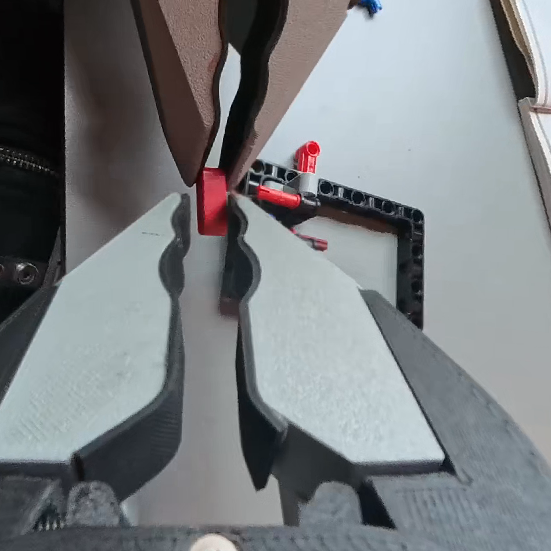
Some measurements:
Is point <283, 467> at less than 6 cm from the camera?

No

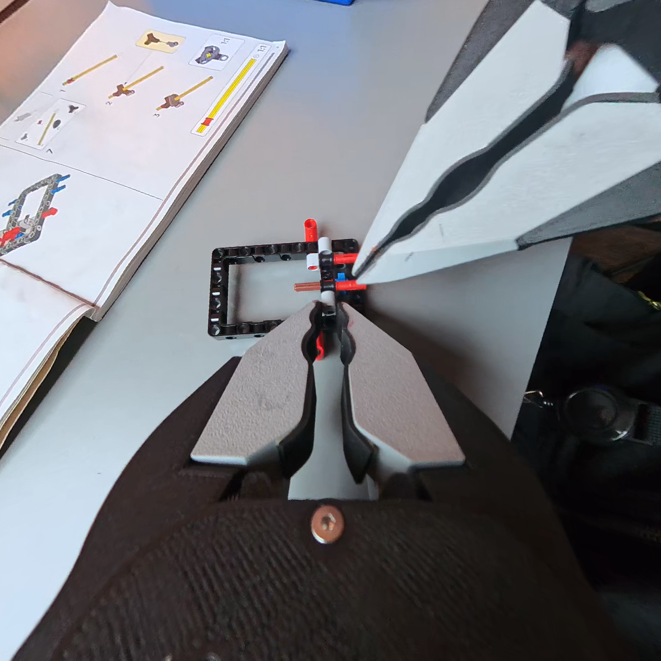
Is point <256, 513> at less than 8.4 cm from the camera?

Yes

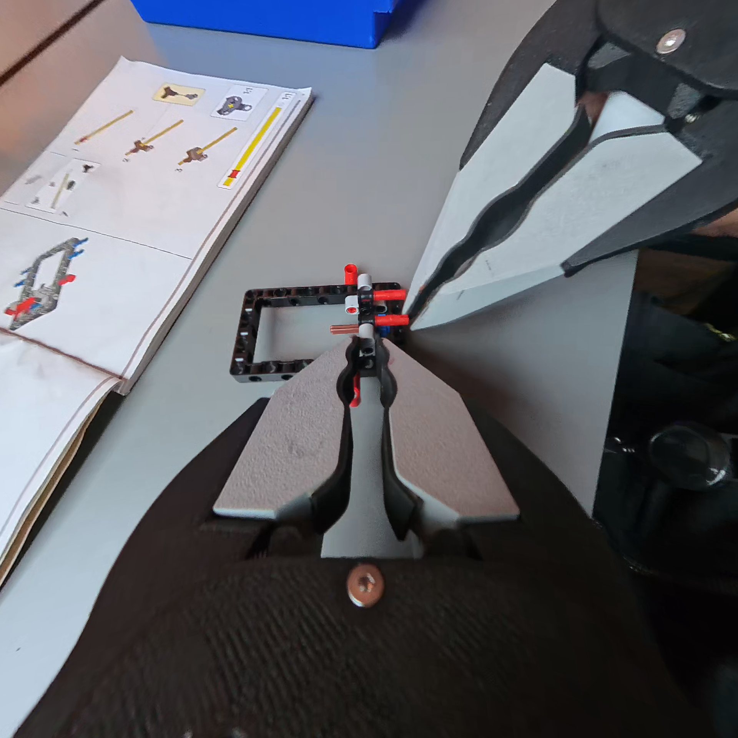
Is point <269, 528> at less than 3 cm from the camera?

No

